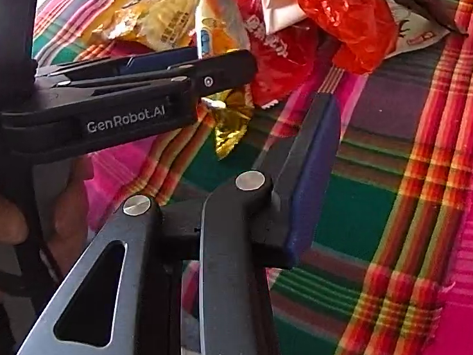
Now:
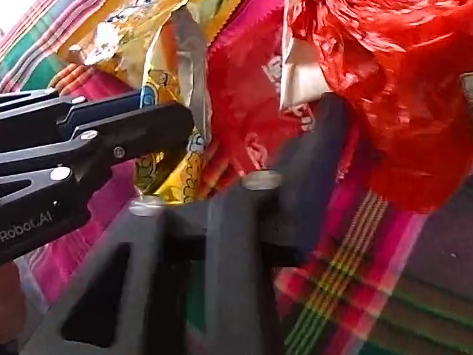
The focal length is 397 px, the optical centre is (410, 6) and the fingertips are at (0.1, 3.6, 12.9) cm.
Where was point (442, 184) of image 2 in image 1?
[368, 49]
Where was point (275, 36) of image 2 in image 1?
[256, 0]
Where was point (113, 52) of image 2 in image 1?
[133, 24]
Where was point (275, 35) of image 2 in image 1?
out of view
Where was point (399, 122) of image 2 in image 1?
[343, 7]
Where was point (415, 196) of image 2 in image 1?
[357, 59]
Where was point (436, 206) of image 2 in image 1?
[370, 70]
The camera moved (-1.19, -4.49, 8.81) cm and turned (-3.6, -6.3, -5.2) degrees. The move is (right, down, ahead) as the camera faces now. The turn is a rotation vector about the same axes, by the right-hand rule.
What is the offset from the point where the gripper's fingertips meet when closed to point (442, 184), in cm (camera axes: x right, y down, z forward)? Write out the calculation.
In image 1: (368, 49)
Lens distortion: too large to triangulate
Depth by eye ≈ 11.0 cm
Right of the camera ≈ 1.0 cm
Down from the camera ≈ 5.3 cm
Offset = (right, down, depth) − fingertips = (1.0, 5.3, 11.0) − (0.1, 3.6, 12.9) = (0.9, 1.7, -1.9) cm
Is that point where the fingertips would close? maybe
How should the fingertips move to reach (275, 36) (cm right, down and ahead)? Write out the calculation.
In image 1: (256, 0)
Lens distortion: small
With the camera's turn undone = (256, 0) rotated by (3.6, 6.3, 5.2) degrees = (306, -36)
Disparity in y = -36 − 36 = -72 px
Pixels from centre = -36 − 6 = -42 px
Depth = (focal length × move down − pixels from centre × move ahead) ÷ disparity = (397 × (-4.49) − (-42) × 8.81) ÷ (-72) = (-1782.53 − (-370.02)) ÷ (-72) = -1412.51 ÷ (-72) = 19.6 cm
Right of the camera ≈ -6.9 cm
Down from the camera ≈ 1.6 cm
Offset = (right, down, depth) − fingertips = (-6.9, 1.6, 19.6) − (0.1, 3.6, 12.9) = (-7.0, -2.0, 6.7) cm
Is that point where the fingertips would close? no
